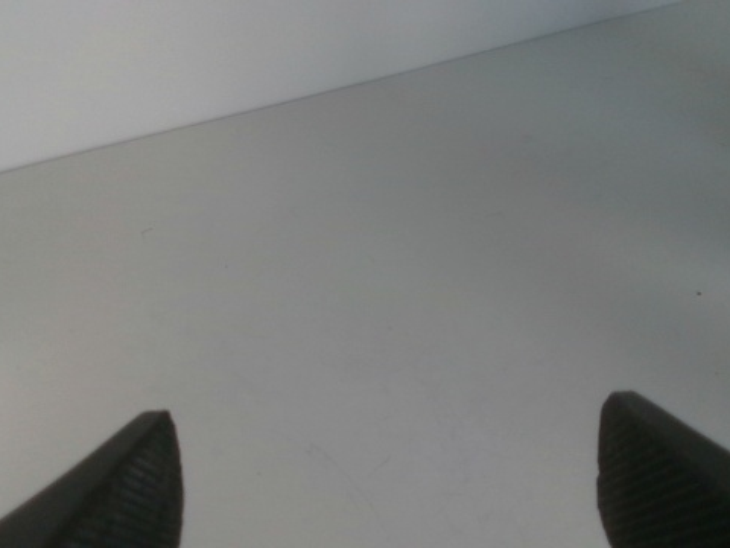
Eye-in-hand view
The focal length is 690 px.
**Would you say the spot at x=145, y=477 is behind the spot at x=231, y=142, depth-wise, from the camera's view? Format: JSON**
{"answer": false}

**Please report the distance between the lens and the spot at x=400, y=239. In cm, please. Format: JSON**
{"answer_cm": 52.4}

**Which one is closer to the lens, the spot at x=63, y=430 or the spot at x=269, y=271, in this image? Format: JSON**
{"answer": "spot at x=63, y=430"}

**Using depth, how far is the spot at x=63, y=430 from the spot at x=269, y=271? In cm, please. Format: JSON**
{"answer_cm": 17.0}

